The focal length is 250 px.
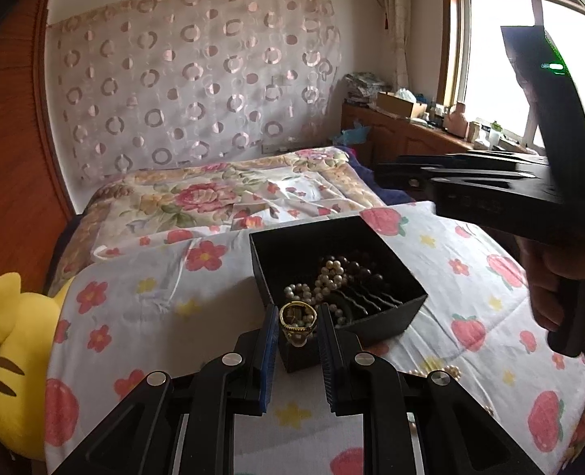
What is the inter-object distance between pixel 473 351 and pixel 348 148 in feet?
4.59

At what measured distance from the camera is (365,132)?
1.76 m

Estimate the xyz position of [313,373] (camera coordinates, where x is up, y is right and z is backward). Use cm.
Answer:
(-11.4, 1.7, -18.8)

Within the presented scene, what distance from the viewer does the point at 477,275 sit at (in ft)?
0.91

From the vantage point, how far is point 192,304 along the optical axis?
0.24 meters

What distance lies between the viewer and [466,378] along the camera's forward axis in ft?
0.55

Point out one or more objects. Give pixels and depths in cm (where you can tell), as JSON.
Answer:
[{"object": "gold ring", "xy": [297, 319]}, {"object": "white pearl strand", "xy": [331, 276]}, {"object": "black box", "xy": [384, 321], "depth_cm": 18.1}]

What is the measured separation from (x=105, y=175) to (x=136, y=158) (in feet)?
1.01

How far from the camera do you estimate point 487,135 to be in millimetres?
1145

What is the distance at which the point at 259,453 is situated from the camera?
0.13m

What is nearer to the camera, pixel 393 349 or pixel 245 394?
pixel 245 394

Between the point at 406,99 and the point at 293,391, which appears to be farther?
the point at 406,99

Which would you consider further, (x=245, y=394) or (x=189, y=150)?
(x=189, y=150)

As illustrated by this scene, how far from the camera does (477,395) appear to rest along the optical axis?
0.15 m

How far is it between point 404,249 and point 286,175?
91.0 cm

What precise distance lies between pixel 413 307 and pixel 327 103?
6.992 ft

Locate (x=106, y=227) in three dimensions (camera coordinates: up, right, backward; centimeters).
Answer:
(4.6, -68.9, -73.7)

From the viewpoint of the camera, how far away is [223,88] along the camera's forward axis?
159.0 cm
